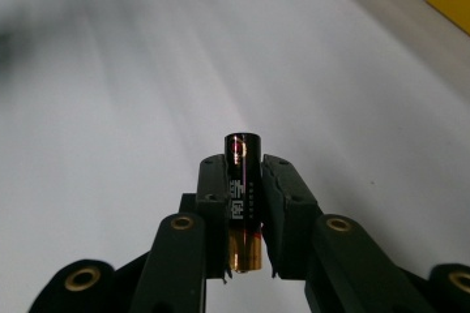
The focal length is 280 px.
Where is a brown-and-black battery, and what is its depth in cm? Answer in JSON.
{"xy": [243, 151], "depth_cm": 9.4}
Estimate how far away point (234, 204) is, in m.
0.091
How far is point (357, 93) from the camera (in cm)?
16.5
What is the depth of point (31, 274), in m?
0.185
